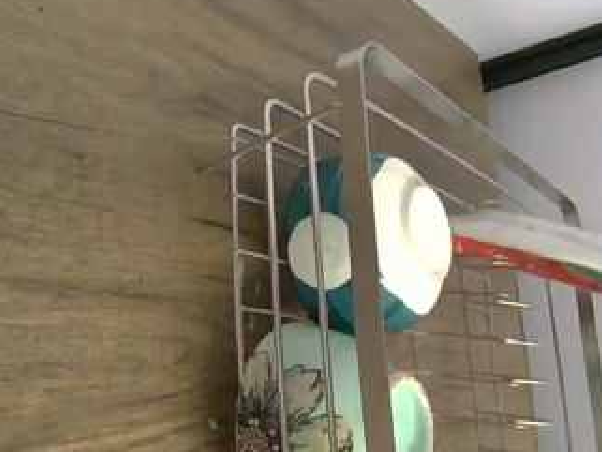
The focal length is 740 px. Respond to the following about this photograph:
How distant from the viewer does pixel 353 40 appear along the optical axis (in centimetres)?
61.0

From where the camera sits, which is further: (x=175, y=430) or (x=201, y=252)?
(x=201, y=252)

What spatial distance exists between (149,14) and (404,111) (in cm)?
31.3

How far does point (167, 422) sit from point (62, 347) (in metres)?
0.068

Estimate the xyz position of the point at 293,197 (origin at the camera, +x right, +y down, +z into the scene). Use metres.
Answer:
(-0.004, -0.015, 0.421)

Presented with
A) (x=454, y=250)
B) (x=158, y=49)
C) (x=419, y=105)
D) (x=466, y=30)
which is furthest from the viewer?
(x=466, y=30)

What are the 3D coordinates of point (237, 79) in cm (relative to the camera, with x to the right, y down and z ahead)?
(-3.8, -8.7, 45.9)

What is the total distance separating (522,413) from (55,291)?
590 mm

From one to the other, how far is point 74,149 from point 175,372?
0.115 m

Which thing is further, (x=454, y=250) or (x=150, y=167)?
(x=454, y=250)

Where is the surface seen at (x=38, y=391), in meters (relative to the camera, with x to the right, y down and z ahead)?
(-0.106, 0.067, 0.294)

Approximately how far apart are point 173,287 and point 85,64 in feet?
0.371

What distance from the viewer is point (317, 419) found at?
0.339m

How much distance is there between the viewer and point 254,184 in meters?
0.451

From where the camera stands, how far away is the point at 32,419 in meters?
0.289

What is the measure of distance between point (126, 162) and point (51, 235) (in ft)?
0.204

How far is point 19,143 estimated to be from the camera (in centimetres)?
31.7

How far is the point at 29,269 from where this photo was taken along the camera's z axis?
0.305m

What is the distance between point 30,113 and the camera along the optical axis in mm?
325

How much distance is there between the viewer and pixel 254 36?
1.596 ft

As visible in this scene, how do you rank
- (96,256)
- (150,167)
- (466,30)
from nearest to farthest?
(96,256)
(150,167)
(466,30)

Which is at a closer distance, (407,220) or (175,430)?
(175,430)

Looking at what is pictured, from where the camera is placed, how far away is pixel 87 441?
30.7cm
